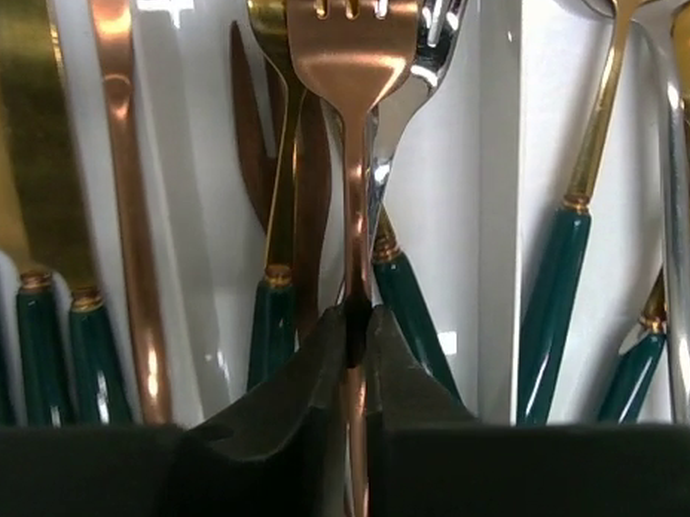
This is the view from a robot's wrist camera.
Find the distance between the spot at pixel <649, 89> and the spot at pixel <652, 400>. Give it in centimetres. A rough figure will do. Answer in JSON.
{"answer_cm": 10}
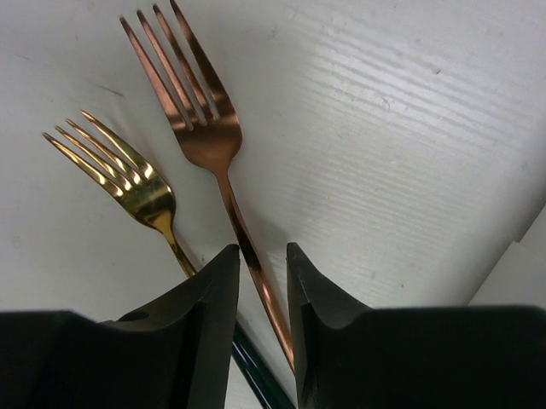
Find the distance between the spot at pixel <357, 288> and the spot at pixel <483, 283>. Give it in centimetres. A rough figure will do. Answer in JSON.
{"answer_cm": 6}
